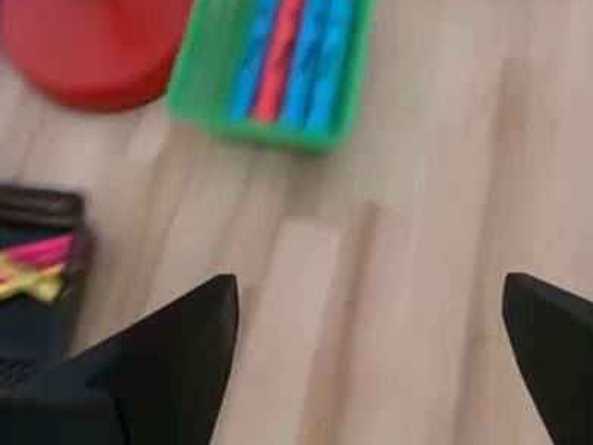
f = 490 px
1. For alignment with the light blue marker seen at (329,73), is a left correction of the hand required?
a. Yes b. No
a.
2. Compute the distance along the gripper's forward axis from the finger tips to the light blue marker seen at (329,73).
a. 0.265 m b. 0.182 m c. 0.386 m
a.
